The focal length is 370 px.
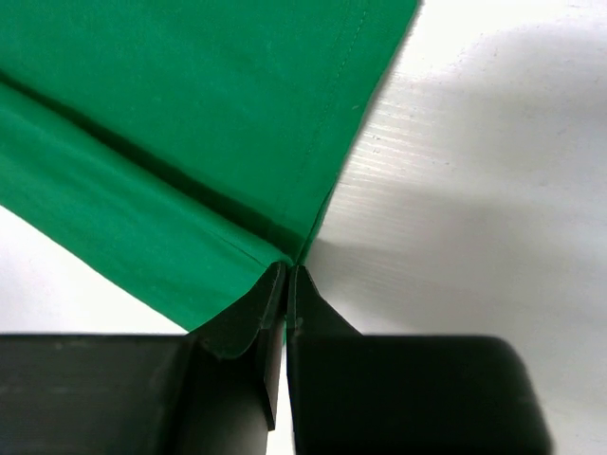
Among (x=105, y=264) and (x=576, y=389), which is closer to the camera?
(x=576, y=389)

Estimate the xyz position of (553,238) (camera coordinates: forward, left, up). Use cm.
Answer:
(13.0, -8.8, -0.2)

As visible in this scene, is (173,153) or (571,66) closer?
(571,66)

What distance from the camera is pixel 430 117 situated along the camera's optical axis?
127 mm

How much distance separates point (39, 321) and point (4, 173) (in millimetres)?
181

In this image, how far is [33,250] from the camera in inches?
11.35

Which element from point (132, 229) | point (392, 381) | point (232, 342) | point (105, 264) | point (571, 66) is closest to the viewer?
point (392, 381)

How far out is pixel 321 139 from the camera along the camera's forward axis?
148mm

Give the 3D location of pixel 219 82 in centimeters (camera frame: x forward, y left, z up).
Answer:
(15.4, 3.5, 6.3)

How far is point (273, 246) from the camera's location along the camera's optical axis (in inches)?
7.08

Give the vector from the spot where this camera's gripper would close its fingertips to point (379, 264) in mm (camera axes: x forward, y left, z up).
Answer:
(15, -40, 3)

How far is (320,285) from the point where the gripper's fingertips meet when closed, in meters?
0.04

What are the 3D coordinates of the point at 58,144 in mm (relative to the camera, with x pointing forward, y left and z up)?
(198, 132, 48)

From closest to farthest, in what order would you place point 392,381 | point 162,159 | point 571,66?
point 392,381 → point 571,66 → point 162,159

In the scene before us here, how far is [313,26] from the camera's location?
129 millimetres

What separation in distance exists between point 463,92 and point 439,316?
94 mm

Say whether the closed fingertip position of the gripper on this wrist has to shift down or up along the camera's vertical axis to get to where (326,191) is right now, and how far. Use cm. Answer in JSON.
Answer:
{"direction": "up", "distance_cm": 3.4}

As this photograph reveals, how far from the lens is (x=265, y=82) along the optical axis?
0.15 metres

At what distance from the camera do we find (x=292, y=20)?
0.13m

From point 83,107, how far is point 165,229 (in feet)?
0.25

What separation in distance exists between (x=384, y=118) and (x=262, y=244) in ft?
0.27

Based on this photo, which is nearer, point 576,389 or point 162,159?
point 576,389

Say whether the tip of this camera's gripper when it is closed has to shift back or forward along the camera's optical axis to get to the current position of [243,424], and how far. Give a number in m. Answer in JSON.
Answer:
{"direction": "back", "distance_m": 0.086}

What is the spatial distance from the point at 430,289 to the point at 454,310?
0.046ft

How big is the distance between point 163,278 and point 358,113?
15.4 cm

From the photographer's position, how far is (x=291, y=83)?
14.2 centimetres

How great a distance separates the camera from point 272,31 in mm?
135
